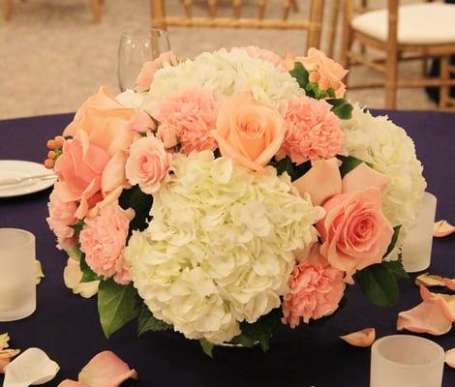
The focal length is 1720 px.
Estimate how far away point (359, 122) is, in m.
1.467
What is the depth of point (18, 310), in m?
1.541
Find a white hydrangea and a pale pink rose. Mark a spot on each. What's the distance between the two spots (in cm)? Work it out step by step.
White hydrangea: at (220, 246), depth ≈ 135.3 cm
Pale pink rose: at (106, 133), depth ≈ 143.4 cm
Difference across the image ≈ 13.2 cm
Depth difference = 143.4 − 135.3 = 8.1 cm
Total distance = √(difference across the image² + depth difference²) = √(13.2² + 8.1²) = 15.5 cm
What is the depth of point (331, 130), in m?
1.406
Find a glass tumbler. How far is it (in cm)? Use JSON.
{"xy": [138, 52], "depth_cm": 193.0}
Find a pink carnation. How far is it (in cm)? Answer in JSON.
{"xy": [313, 289], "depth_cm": 139.4}
